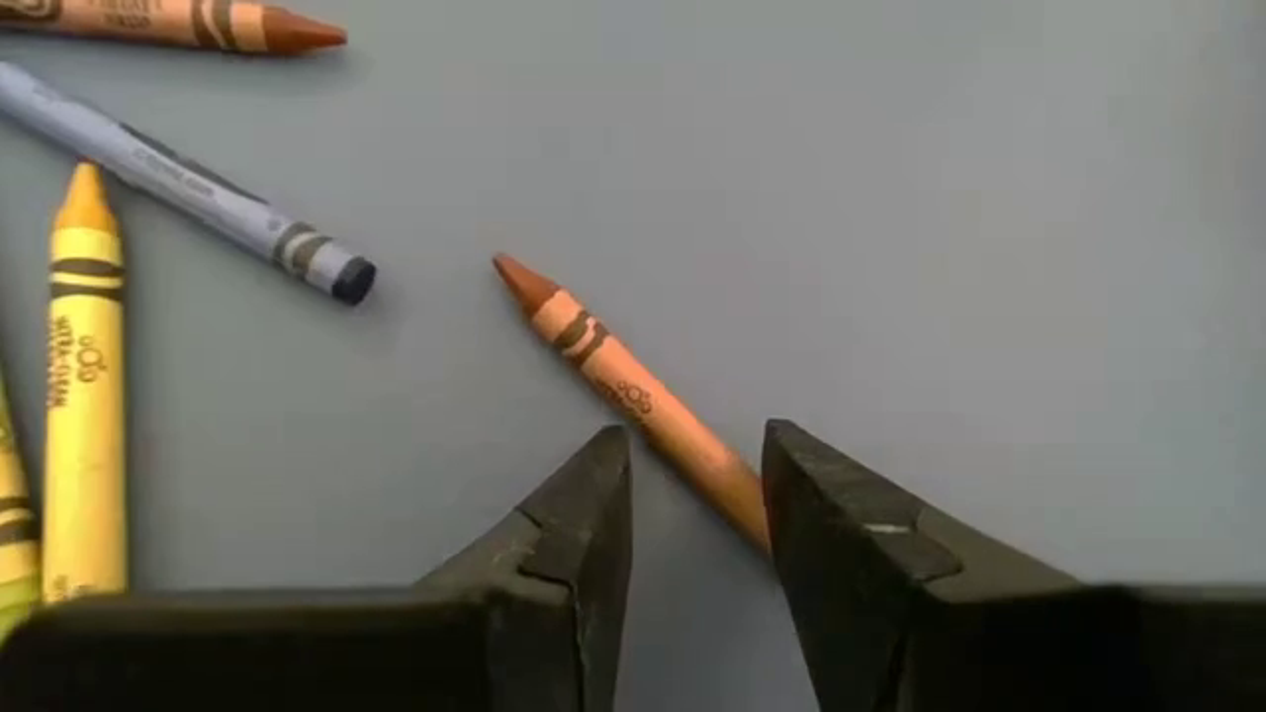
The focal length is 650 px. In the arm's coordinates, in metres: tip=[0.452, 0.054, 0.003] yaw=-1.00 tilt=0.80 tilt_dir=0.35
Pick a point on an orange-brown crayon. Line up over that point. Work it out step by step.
Orange-brown crayon: at (624, 386)
Going straight down, the gripper lands at: (694, 467)
Offset right in the picture ≈ -0.013 m
Offset up in the picture ≈ 0.013 m
Picture right, in the arm's axes = (cos(yaw), sin(yaw)) = (cos(-1.00), sin(-1.00)) = (0.540, -0.841)
Picture up, in the arm's axes = (-sin(yaw), cos(yaw)) = (0.841, 0.540)
Move = offset right * picture right + offset up * picture up = -0.013 * (0.540, -0.841) + 0.013 * (0.841, 0.540) = (0.004, 0.018) m
Goal = tip + move = (0.452, 0.054) + (0.004, 0.018) = (0.456, 0.072) m
Distance to move = sqrt(0.004^2 + 0.018^2) = 0.018 m
Lined up already (within 0.02 m)? 0.018 < 0.02, so yes
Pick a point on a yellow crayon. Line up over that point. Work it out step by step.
Yellow crayon: at (86, 378)
Going straight down, the gripper lands at: (694, 467)
Offset right in the picture ≈ -0.091 m
Offset up in the picture ≈ 0.006 m
Picture right, in the arm's axes = (cos(yaw), sin(yaw)) = (cos(-1.00), sin(-1.00)) = (0.540, -0.841)
Picture up, in the arm's axes = (-sin(yaw), cos(yaw)) = (0.841, 0.540)
Move = offset right * picture right + offset up * picture up = -0.091 * (0.540, -0.841) + 0.006 * (0.841, 0.540) = (-0.044, 0.080) m
Goal = tip + move = (0.452, 0.054) + (-0.044, 0.080) = (0.408, 0.134) m
Distance to move = sqrt((-0.044)^2 + 0.080^2) = 0.091 m
Lined up already (within 0.02 m)? 0.091 >= 0.02, so no
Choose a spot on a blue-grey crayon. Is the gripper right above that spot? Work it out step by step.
Blue-grey crayon: at (188, 178)
Going straight down, the gripper lands at: (694, 467)
Offset right in the picture ≈ -0.086 m
Offset up in the picture ≈ 0.041 m
Picture right, in the arm's axes = (cos(yaw), sin(yaw)) = (cos(-1.00), sin(-1.00)) = (0.540, -0.841)
Picture up, in the arm's axes = (-sin(yaw), cos(yaw)) = (0.841, 0.540)
Move = offset right * picture right + offset up * picture up = -0.086 * (0.540, -0.841) + 0.041 * (0.841, 0.540) = (-0.012, 0.094) m
Goal = tip + move = (0.452, 0.054) + (-0.012, 0.094) = (0.440, 0.148) m
Distance to move = sqrt((-0.012)^2 + 0.094^2) = 0.095 m
Lined up (within 0.02 m)? 0.095 >= 0.02, so no
